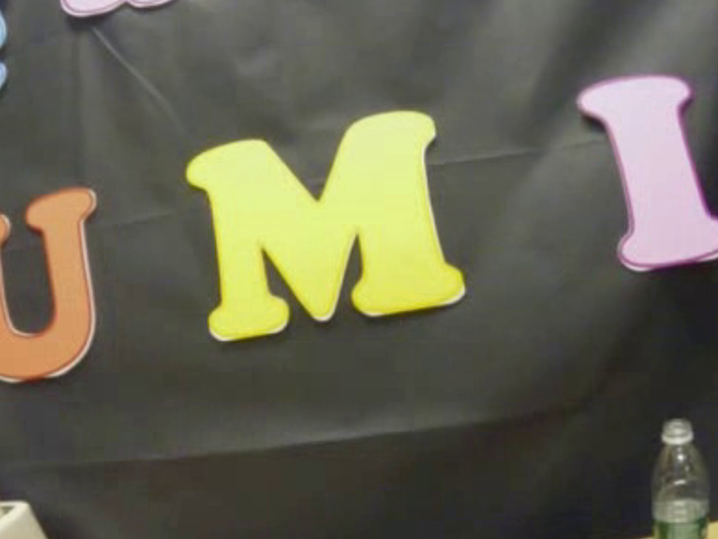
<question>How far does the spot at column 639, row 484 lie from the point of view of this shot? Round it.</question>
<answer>The depth is 74cm.</answer>
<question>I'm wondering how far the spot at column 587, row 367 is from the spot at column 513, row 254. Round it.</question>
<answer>20cm</answer>
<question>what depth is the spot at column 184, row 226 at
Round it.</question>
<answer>Estimated at 84cm.</answer>
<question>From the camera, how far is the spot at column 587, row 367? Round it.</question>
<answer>I'd say 76cm.</answer>
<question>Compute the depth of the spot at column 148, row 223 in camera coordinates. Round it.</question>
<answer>Close to 84cm.</answer>
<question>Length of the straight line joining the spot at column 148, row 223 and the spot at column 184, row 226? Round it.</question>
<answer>Somewhere around 6cm.</answer>
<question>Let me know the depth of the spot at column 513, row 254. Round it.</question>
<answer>I'd say 79cm.</answer>
